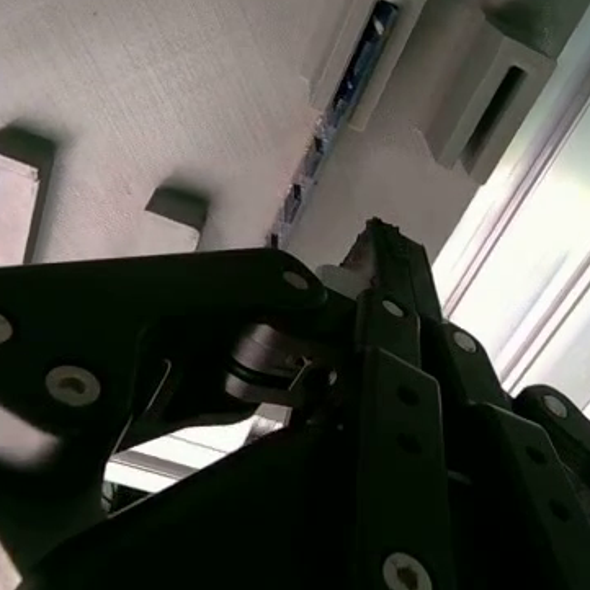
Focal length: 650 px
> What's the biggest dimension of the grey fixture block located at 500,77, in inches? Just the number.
1.3
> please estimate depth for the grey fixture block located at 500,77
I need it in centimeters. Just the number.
15.6
